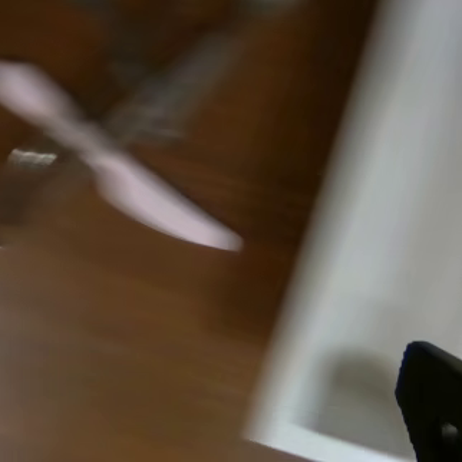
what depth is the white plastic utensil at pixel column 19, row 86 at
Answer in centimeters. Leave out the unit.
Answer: 29.2
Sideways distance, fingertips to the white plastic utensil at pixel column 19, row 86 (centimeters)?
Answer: left: 10.3
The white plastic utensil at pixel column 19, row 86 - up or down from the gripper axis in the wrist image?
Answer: up
